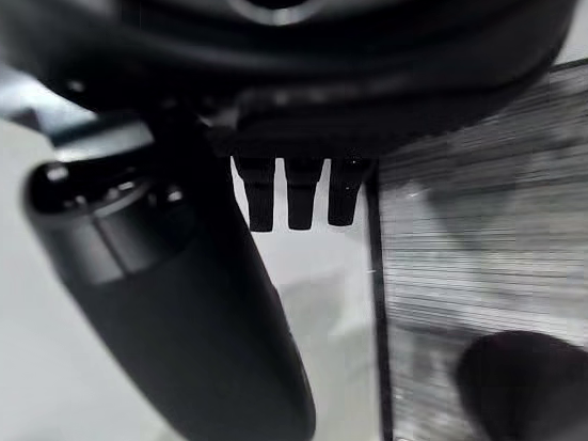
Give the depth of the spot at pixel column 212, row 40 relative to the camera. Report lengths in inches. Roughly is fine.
2 in

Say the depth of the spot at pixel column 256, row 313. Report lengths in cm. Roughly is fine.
8 cm

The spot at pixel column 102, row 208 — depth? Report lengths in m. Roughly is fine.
0.05 m

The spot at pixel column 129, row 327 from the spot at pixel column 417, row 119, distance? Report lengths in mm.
72 mm

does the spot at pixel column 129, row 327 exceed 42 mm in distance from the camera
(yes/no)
yes

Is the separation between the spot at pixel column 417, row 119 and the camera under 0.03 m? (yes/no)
no

